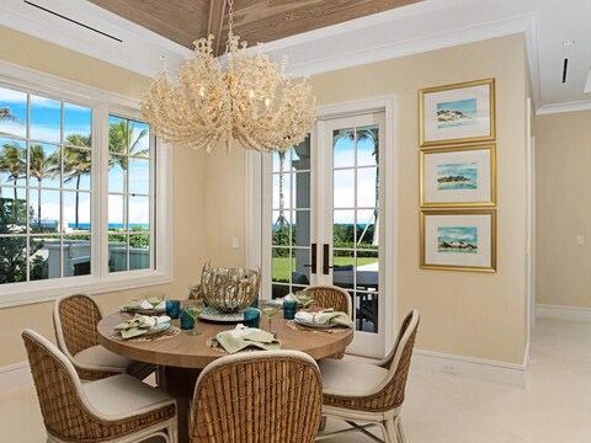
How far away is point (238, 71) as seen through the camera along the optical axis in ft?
8.44

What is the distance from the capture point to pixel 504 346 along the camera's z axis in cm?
350

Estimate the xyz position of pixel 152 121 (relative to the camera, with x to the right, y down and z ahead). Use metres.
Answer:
(-0.95, -0.67, 2.77)

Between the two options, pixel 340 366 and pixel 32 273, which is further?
pixel 32 273

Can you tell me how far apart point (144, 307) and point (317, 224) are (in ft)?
7.24

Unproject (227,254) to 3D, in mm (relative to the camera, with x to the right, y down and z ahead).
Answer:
(-775, 368, 4782)

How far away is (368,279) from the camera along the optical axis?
4129mm

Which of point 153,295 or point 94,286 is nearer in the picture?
point 153,295

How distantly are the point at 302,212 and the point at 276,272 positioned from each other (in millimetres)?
722

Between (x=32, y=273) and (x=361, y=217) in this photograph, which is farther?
(x=361, y=217)

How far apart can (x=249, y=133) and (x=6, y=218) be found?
2100mm

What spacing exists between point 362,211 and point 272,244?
106cm

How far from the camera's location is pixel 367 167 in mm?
4128

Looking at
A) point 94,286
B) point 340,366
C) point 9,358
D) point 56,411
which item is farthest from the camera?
point 94,286

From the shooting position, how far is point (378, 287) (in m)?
4.09

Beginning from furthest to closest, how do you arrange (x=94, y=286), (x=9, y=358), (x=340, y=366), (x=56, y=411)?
1. (x=94, y=286)
2. (x=9, y=358)
3. (x=340, y=366)
4. (x=56, y=411)

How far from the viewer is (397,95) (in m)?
3.90

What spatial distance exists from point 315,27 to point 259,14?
1.73 ft

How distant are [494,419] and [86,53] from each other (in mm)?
4223

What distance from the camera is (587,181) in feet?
19.3

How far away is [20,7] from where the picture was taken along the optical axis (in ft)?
9.94

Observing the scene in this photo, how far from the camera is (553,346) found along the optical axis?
4.67 metres

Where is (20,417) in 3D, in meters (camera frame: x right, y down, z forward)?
(-1.78, 1.27, 2.64)
